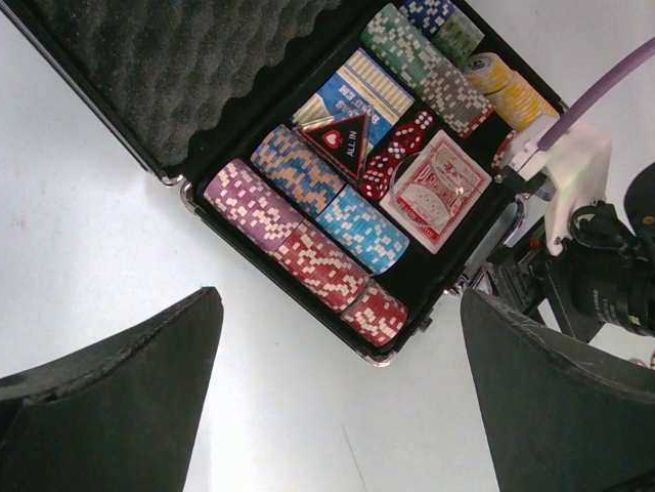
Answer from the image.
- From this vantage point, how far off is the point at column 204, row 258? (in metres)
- 0.356 metres
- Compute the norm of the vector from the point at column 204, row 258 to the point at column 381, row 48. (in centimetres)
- 22.6 centimetres
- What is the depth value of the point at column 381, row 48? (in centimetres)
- 36.6 centimetres
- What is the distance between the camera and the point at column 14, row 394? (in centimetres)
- 6.6 centimetres
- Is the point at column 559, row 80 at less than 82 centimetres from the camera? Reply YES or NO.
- YES
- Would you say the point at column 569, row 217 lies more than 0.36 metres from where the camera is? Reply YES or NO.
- NO
